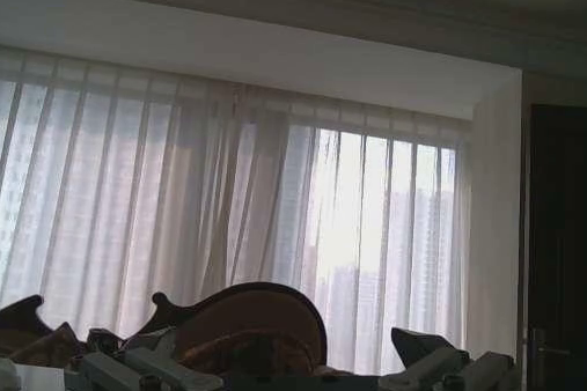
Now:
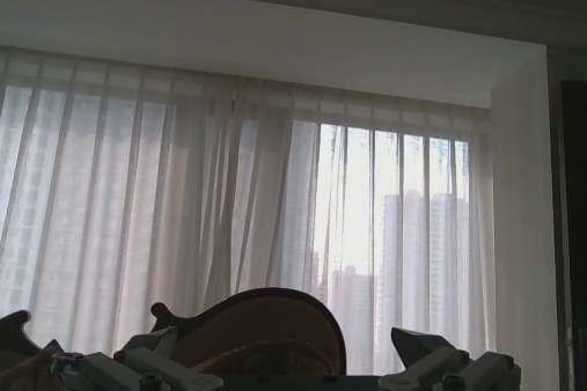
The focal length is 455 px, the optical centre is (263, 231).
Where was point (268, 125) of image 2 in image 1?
[266, 128]
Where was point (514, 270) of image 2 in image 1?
[484, 272]
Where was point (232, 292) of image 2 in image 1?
[227, 282]
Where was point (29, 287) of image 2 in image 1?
[41, 272]
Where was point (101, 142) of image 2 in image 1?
[110, 138]
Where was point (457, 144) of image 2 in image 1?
[444, 151]
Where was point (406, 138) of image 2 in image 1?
[396, 144]
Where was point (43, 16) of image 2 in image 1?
[60, 24]
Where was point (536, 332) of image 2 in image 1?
[499, 330]
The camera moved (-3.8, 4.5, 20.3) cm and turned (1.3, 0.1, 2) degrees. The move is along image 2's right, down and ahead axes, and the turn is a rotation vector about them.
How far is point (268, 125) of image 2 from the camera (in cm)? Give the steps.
In image 1: (266, 128)
Lens distortion: small
Corrected for the turn = (266, 128) rotated by (-1.3, -0.1, -2) degrees = (262, 139)
Disparity in y = 139 - 125 = 14 px
Pixels from centre = 139 - 231 = -92 px
Depth = (focal length * move down - pixels from centre * move ahead) / disparity = (455 * 4.5 - (-92) * 20.3) / 14 = (2047.5 - (-1867.6)) / 14 = 3915.1 / 14 = 279.6 cm
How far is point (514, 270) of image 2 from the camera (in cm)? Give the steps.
In image 1: (484, 272)
Lens distortion: small
Corrected for the turn = (484, 272) rotated by (-1.3, -0.1, -2) degrees = (485, 275)
Disparity in x = 485 - 514 = -29 px
Pixels from centre = 485 - 263 = 222 px
Depth = (focal length * move right - pixels from centre * move ahead) / disparity = (455 * (-3.8) - 222 * 20.3) / (-29) = (-1729 - 4506.6) / (-29) = -6235.6 / (-29) = 215.0 cm
